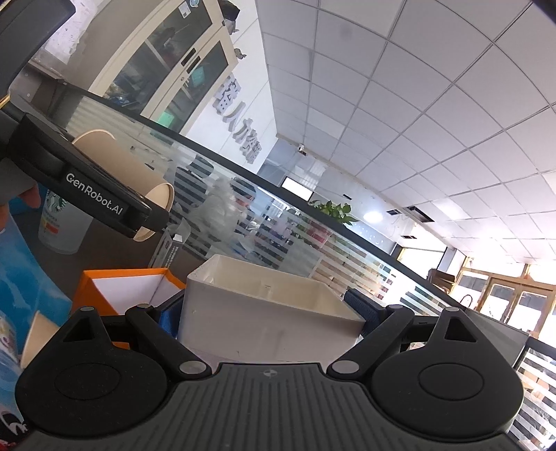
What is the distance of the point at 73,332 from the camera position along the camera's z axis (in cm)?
6.5

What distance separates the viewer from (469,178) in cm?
228.1

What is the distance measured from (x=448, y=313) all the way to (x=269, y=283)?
112 millimetres

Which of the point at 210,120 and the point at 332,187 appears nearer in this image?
the point at 210,120

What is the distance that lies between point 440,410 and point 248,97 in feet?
10.600

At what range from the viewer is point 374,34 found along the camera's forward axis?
140.9cm

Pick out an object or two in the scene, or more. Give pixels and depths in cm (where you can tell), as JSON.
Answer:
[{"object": "colourful mat", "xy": [21, 278]}, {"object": "orange box", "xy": [115, 288], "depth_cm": 33.6}, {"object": "white plastic junction box", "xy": [264, 312], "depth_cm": 9.7}]

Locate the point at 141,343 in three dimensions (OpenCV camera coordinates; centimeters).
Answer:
(-4.1, 3.7, 7.1)

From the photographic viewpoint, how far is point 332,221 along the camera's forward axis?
21.10 inches

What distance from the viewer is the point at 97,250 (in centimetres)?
53.2

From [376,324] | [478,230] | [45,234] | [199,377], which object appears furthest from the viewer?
[478,230]

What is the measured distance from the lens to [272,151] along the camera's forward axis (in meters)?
4.981

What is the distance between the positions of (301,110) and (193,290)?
3.818 metres

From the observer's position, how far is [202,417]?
0.039 metres

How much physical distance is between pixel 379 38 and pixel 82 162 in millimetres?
2149

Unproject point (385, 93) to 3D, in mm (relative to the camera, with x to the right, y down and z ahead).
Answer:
(1117, -1303, 2046)

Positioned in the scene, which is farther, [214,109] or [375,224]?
[375,224]

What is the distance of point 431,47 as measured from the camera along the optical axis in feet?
3.861
